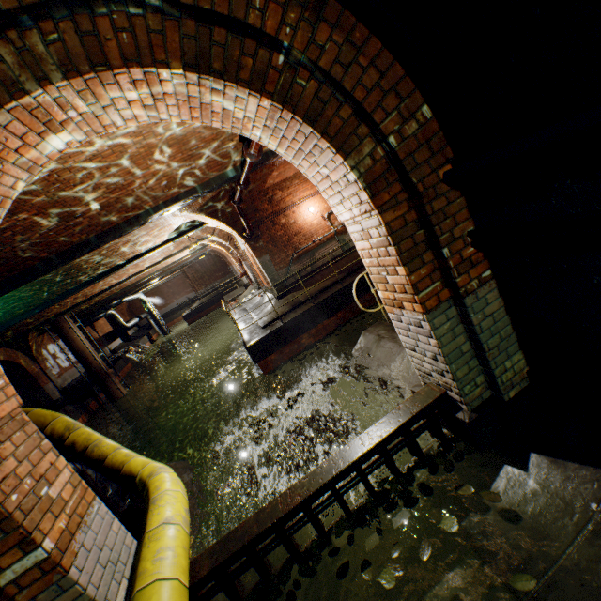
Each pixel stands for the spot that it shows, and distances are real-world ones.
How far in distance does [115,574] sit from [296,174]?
12.2 m

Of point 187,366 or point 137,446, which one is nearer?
point 137,446

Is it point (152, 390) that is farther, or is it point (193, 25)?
point (152, 390)

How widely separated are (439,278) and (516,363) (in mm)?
1092

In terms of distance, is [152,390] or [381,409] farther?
[152,390]

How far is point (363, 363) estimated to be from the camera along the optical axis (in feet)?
17.2

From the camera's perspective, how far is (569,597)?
1.84 m

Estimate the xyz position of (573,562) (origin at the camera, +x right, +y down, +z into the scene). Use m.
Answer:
(1.77, 1.70, 1.95)

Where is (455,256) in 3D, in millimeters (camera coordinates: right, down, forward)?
(1263, -355, 2441)

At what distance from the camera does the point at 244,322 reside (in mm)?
13531

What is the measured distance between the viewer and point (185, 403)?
932 inches

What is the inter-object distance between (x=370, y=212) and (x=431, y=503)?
8.74ft

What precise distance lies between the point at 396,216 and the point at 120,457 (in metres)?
4.80

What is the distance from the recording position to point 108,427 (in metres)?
18.5

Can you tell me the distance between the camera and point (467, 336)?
2.74m

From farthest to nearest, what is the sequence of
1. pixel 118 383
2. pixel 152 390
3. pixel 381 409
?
1. pixel 152 390
2. pixel 118 383
3. pixel 381 409

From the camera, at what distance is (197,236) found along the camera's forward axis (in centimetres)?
1557

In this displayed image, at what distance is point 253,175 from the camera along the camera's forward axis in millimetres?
9820

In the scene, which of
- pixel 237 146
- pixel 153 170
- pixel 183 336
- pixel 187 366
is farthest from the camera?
pixel 183 336

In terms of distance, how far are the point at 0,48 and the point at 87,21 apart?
0.48 m

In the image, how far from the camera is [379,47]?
2.05m

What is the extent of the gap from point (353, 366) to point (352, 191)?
3668mm

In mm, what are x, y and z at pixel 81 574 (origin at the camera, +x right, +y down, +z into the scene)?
(-1525, 1904, 2090)
